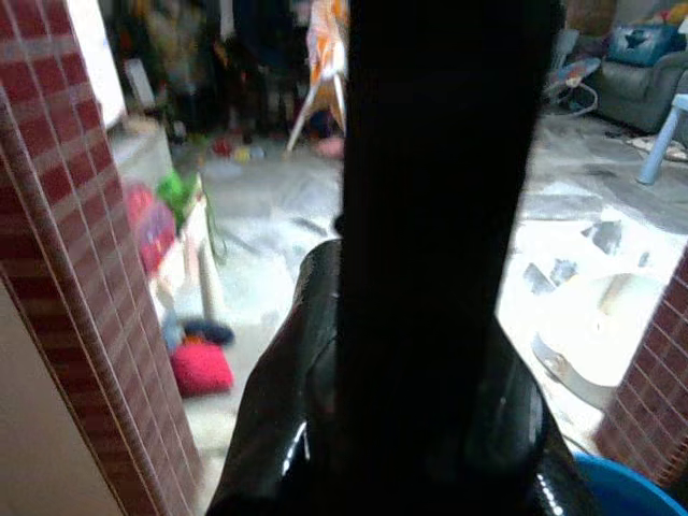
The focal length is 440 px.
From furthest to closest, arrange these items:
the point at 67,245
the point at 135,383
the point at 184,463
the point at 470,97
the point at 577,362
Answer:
the point at 577,362 > the point at 184,463 > the point at 135,383 > the point at 67,245 > the point at 470,97

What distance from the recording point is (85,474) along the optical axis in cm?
66.0

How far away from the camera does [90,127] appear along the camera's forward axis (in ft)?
1.710

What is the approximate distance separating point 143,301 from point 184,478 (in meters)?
0.375

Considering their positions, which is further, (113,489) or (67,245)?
(113,489)

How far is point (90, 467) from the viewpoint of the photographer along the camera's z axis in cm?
64.8

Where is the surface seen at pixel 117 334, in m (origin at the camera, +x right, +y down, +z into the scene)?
(-0.304, 0.108, 0.575)

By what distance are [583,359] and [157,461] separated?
1.020 meters

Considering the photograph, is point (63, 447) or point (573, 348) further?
point (573, 348)

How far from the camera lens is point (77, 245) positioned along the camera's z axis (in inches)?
19.23

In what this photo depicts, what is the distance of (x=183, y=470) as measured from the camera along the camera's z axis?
802mm

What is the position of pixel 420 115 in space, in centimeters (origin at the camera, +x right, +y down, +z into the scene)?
(0.8, -1.6, 5.1)

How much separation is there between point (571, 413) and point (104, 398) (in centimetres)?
99.7

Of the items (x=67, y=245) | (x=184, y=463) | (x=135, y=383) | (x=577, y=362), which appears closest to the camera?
(x=67, y=245)

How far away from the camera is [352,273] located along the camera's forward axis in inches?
2.33

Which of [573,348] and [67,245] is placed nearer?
[67,245]

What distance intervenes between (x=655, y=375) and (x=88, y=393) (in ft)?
3.011

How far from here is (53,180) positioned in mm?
448

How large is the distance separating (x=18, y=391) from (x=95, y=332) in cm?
15.6

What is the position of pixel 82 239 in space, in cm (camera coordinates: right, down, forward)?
(-30.3, -1.6, 49.6)

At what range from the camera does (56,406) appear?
576mm

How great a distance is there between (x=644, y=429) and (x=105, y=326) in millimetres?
933

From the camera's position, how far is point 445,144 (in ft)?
0.168
